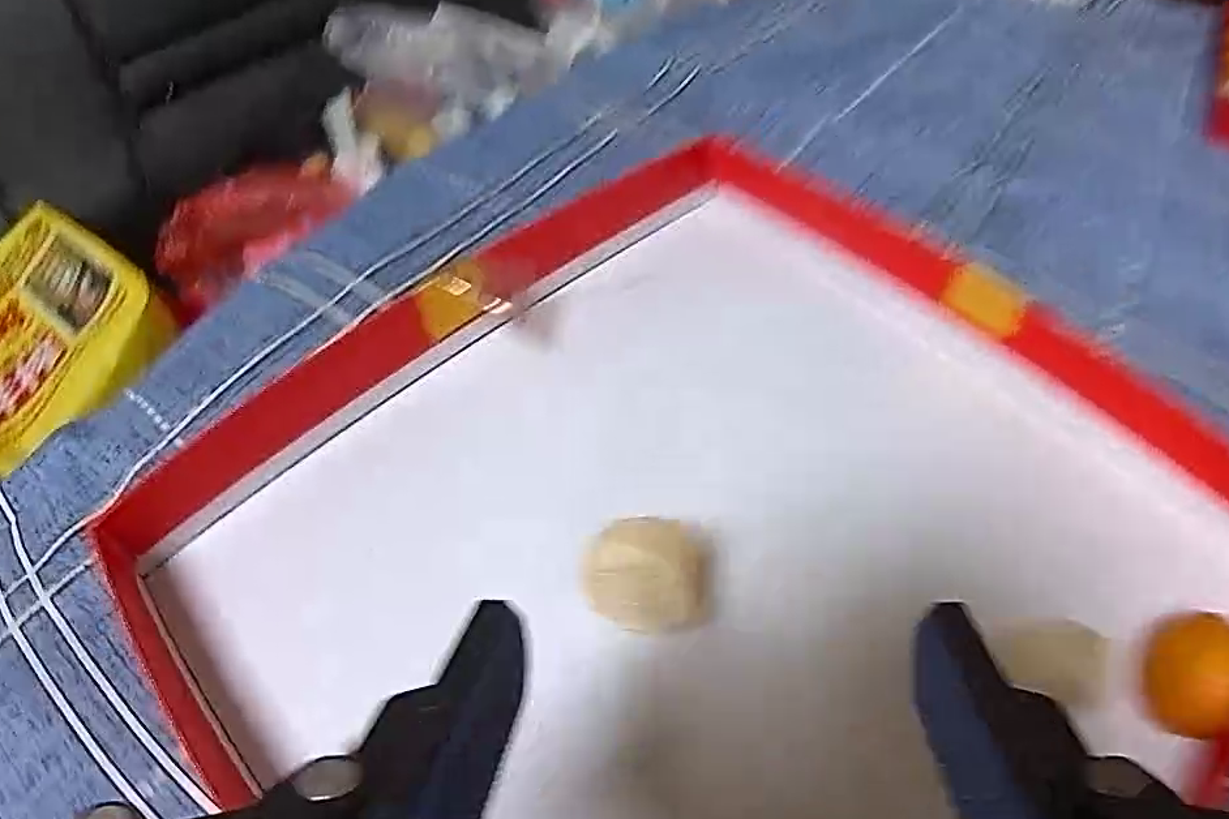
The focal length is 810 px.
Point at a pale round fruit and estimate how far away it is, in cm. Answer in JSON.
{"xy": [643, 573], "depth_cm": 18.6}
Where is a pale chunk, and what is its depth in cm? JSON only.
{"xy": [1061, 654], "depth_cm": 17.0}
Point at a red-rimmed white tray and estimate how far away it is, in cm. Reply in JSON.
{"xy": [1014, 311], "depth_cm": 25.0}
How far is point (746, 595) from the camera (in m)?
0.20
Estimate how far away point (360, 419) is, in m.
0.24
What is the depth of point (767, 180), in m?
0.29
